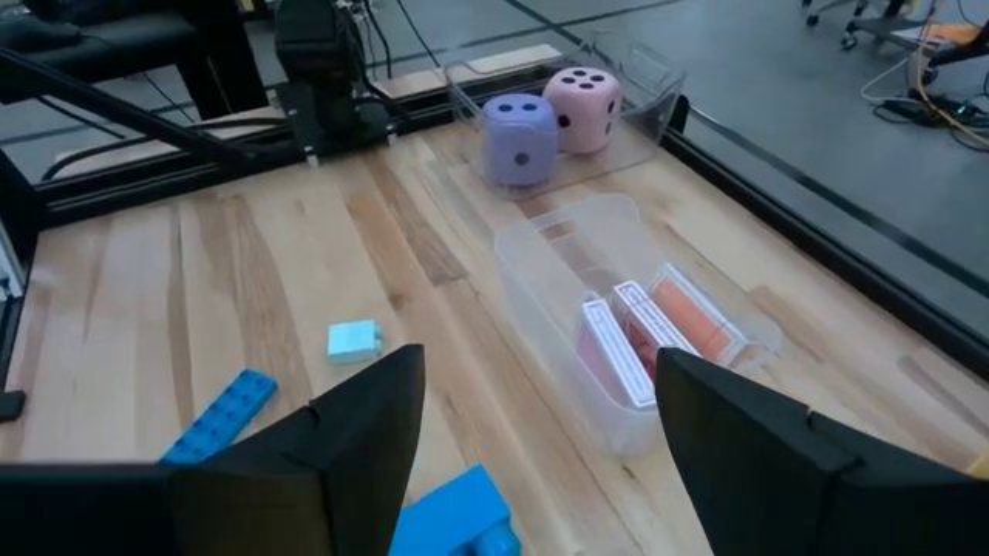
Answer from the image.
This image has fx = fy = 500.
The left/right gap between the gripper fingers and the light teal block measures 12.8 centimeters to the left.
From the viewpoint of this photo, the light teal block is 42.4 centimeters away.
